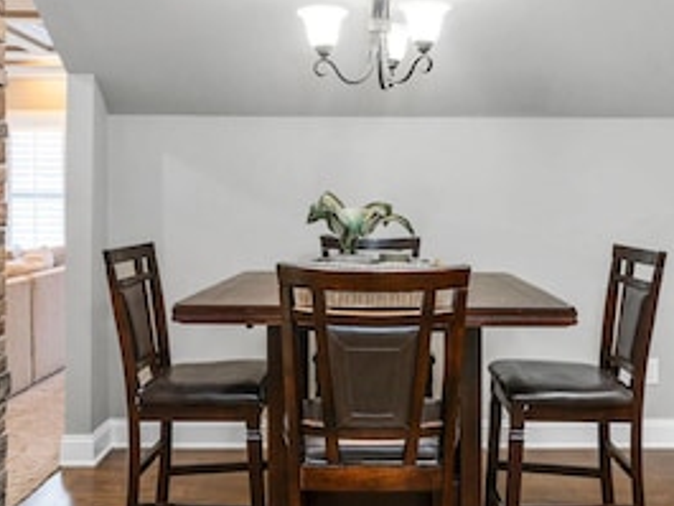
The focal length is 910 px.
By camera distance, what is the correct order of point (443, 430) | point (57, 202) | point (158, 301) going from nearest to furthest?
point (443, 430), point (158, 301), point (57, 202)

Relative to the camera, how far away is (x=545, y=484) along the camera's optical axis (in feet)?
12.5

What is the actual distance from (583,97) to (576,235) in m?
0.66

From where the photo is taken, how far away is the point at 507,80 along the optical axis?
13.2ft

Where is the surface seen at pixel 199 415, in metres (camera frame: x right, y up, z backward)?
(-0.42, -0.50, -2.80)

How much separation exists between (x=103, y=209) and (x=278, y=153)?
86 centimetres

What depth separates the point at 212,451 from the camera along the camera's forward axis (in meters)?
4.33

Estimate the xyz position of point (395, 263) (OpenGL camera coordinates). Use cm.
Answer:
(21, -3, -325)

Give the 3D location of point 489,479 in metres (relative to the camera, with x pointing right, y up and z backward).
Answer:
(0.51, -0.76, -3.04)

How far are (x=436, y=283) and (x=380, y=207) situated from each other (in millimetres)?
1294

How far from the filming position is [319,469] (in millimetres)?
2168

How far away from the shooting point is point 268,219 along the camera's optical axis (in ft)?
14.2

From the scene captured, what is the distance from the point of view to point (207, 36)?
12.5 feet

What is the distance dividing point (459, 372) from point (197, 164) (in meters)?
2.54

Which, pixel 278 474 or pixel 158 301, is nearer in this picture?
pixel 278 474

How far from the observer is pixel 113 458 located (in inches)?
164

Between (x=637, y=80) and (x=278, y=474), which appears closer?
(x=278, y=474)

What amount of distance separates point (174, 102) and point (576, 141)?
1908 mm

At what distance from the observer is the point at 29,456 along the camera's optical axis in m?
4.21

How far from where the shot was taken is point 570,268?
4.33 metres

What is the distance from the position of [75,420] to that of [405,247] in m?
1.67

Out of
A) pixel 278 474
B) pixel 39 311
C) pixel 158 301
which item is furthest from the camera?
pixel 39 311

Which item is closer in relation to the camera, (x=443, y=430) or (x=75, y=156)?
(x=443, y=430)
